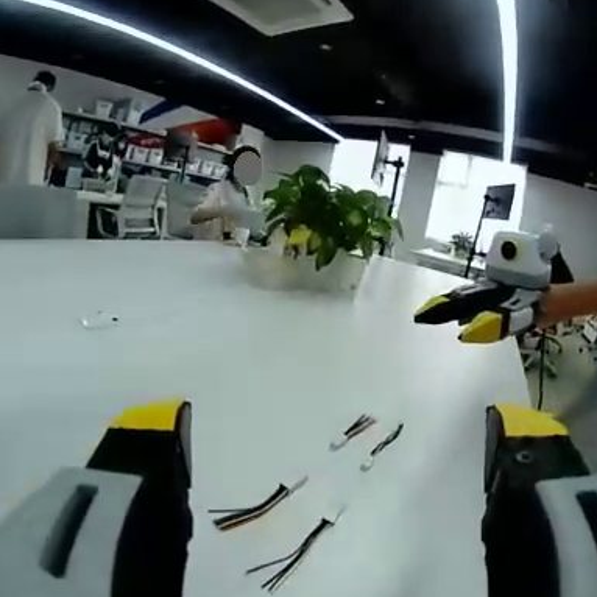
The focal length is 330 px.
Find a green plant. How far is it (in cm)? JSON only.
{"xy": [328, 219], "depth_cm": 82.4}
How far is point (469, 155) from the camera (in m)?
5.24
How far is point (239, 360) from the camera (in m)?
0.40
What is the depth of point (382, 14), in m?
2.27
